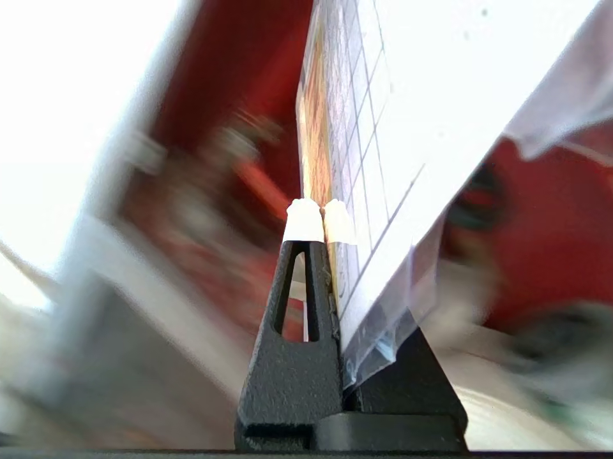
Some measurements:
How far is the spot at pixel (570, 396) from me, looking through this camera, in cm?
Answer: 37.0 cm
What's the camera depth reading for the spot at pixel (454, 344), in cm?
Answer: 42.8 cm
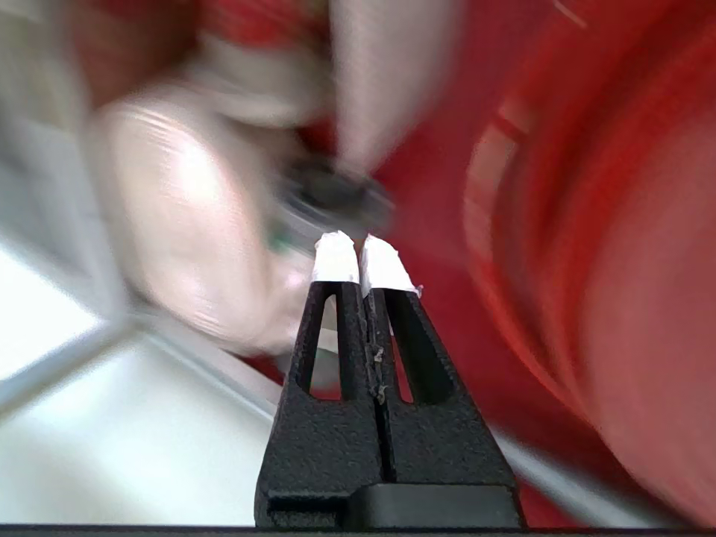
How far is the spot at pixel (381, 82) from me, looking through this camera, in cm?
Answer: 29.7 cm
What's the camera depth reading for the spot at pixel (679, 292), in cm?
Answer: 29.6 cm
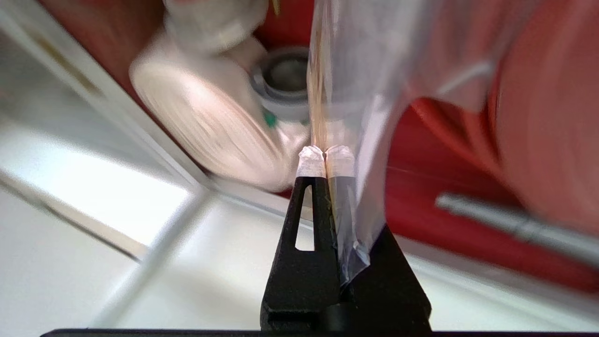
How far is the spot at pixel (458, 307) from me, looking through this camera, in cm?
Answer: 41.7 cm
What's the camera depth reading for the spot at pixel (568, 241), in cm?
Answer: 37.3 cm
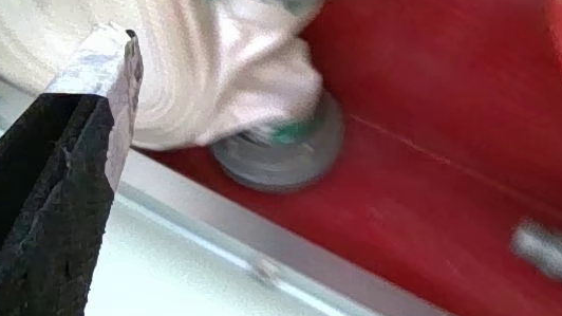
How far is the spot at pixel (407, 239) from me, looking through this camera, in cm?
Answer: 54.1 cm
What's the camera depth reading for the spot at pixel (322, 172), in cm?
Answer: 55.4 cm
